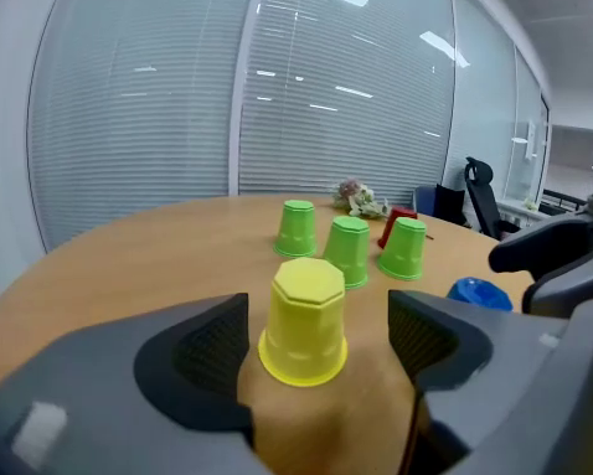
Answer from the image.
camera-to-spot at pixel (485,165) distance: 746 millimeters.
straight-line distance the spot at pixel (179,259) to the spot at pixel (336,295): 250 millimeters.
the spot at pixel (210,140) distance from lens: 583 millimeters.
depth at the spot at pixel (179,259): 266 millimeters.
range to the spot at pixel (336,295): 113 millimeters.
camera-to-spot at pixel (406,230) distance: 229 millimeters.
